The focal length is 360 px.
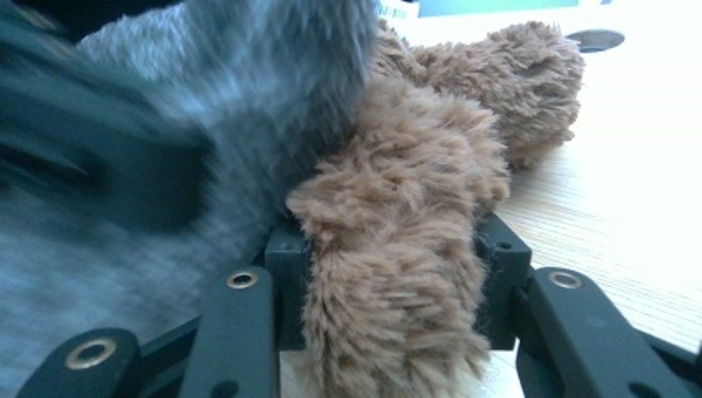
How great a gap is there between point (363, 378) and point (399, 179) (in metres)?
0.041

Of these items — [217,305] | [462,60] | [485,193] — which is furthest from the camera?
[462,60]

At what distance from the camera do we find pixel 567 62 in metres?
0.165

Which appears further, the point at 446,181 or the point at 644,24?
the point at 644,24

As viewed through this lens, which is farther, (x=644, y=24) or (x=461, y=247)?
(x=644, y=24)

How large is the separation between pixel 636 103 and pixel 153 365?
28.6 centimetres

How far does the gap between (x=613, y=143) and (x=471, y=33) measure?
0.740 ft

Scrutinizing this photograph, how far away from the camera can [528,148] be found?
0.185m

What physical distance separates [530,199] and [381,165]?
5.52 inches

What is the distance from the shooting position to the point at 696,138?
193 millimetres

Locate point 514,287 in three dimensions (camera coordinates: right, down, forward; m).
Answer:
(0.035, 0.019, 0.076)

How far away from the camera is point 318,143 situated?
8.7 centimetres

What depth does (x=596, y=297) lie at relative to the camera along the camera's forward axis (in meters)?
0.064

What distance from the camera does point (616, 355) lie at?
0.051 meters

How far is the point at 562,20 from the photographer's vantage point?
34.9 centimetres

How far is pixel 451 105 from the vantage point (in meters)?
0.097

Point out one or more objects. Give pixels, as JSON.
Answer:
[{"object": "grey garment", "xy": [250, 68]}]

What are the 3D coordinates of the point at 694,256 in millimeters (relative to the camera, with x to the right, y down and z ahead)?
(141, 24, 147)
